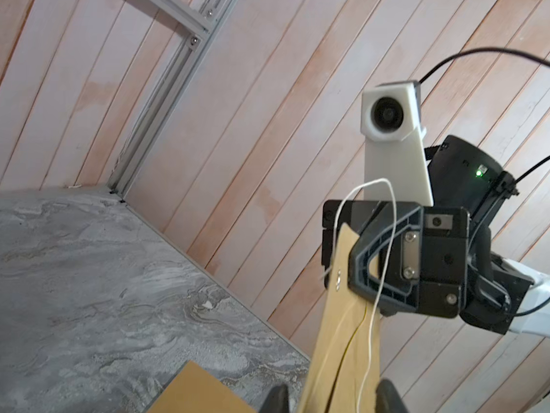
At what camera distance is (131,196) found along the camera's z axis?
825mm

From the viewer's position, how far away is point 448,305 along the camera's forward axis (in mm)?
184

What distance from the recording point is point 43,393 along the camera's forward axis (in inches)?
15.08

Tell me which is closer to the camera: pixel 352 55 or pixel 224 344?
pixel 224 344

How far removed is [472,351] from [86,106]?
886mm

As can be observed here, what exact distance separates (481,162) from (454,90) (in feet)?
1.502

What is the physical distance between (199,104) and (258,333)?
1.534 feet

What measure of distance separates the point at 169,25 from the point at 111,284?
17.86 inches

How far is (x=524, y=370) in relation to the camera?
62.5cm

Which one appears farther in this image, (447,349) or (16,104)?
(447,349)

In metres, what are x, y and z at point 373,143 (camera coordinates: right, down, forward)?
(0.065, -0.038, 0.207)

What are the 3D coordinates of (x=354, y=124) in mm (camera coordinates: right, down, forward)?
(171, -161, 678)

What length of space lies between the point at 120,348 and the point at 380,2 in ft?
2.320

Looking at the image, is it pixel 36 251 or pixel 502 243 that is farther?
pixel 502 243

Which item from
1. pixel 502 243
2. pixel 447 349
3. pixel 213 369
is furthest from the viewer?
pixel 447 349

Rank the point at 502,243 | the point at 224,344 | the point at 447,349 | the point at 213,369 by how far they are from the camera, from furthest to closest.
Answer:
the point at 447,349, the point at 502,243, the point at 224,344, the point at 213,369

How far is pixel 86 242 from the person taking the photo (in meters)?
0.597

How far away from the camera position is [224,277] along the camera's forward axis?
0.795 m

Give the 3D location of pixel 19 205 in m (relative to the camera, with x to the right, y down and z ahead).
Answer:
(-0.384, -0.002, 0.584)

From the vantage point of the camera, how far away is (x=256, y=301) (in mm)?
782

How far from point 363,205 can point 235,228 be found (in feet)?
1.974

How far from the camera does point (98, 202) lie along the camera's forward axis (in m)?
0.702

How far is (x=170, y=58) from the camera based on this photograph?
72.8 cm
